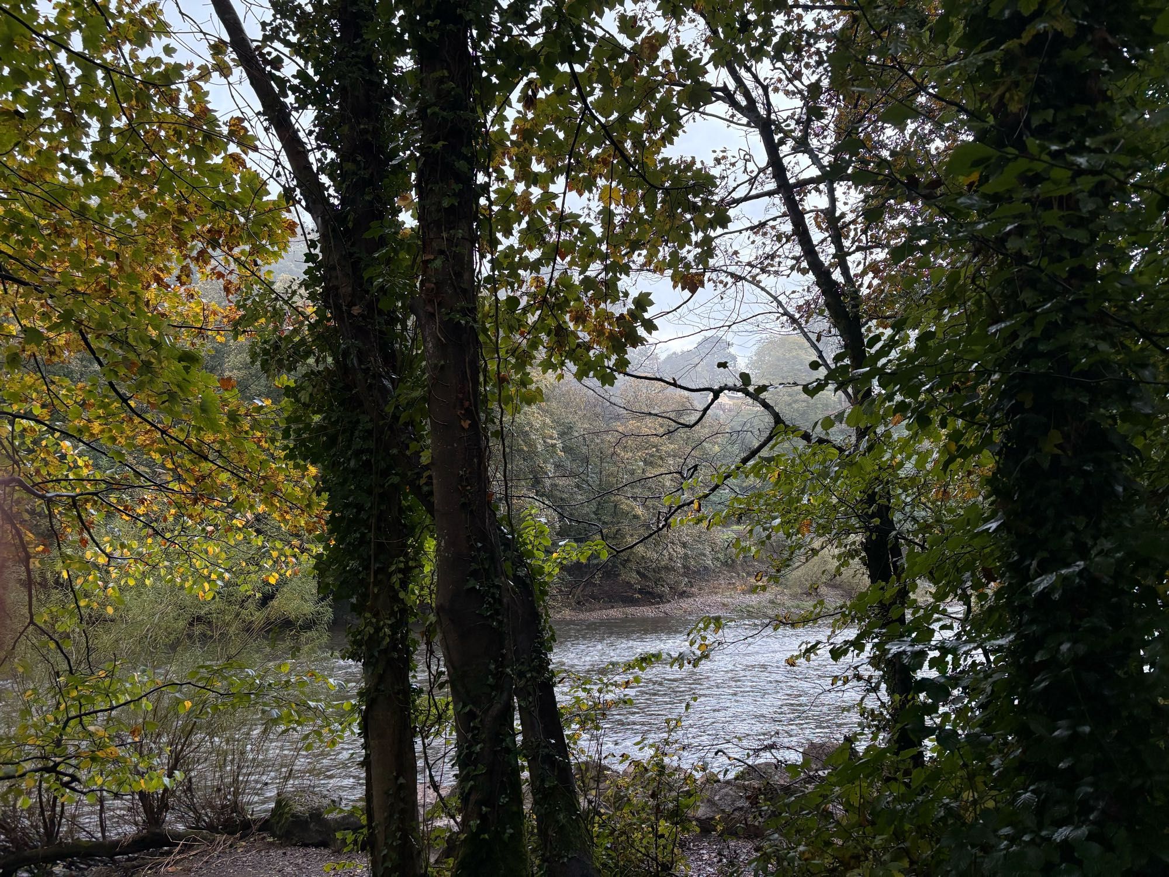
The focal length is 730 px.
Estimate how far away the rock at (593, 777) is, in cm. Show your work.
Endpoints: (574, 775), (620, 775)
Actual span ≈ 31.5 cm
Span in pixels = 620 - 574 = 46 px
Depth = focal length * actual span / span in pixels = 730 * 31.5 / 46 = 499.9 cm
